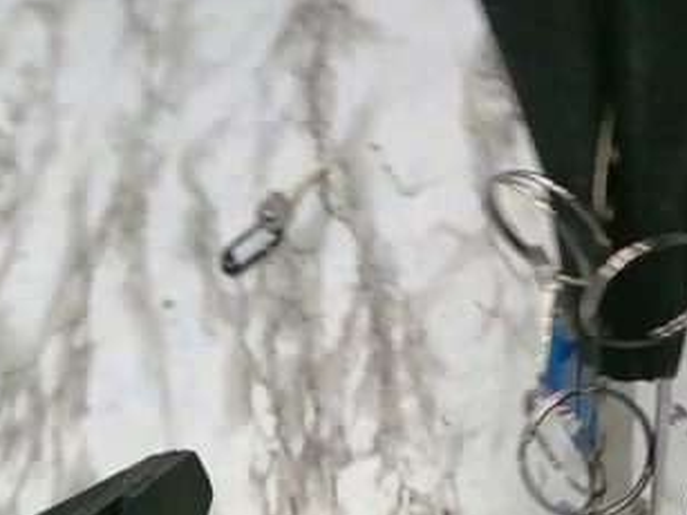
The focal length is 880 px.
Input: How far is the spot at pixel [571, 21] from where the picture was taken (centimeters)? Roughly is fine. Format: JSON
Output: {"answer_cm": 12}
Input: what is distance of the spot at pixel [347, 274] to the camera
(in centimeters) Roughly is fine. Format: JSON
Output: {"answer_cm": 50}
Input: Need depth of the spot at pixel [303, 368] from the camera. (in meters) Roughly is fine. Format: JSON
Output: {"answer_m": 0.50}
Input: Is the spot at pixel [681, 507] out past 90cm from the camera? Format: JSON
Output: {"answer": false}
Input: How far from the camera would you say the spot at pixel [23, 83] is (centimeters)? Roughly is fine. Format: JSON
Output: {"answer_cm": 72}
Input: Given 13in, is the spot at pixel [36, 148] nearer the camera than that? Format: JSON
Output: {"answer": false}
